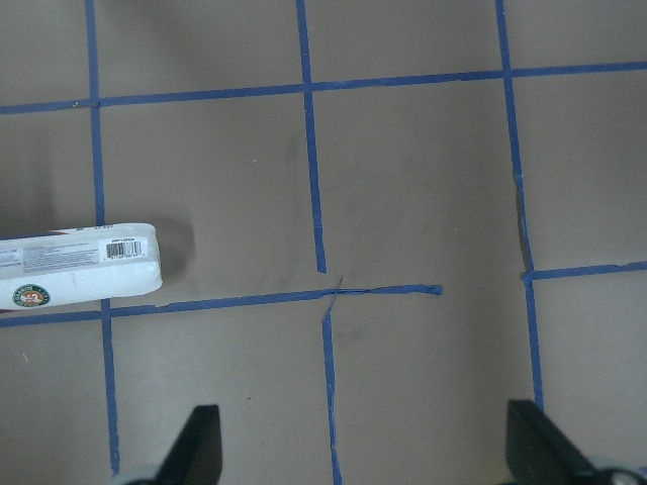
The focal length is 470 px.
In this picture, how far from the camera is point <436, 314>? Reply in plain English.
The depth of point <436, 314> is 21.1 inches.
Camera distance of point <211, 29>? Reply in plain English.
From the viewpoint of this photo, point <211, 29> is 21.3 inches away.
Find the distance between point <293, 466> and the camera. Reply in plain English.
In this image, the depth of point <293, 466> is roughly 20.6 inches.
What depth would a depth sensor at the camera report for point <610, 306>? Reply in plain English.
Looking through the camera, point <610, 306> is about 21.5 inches away.
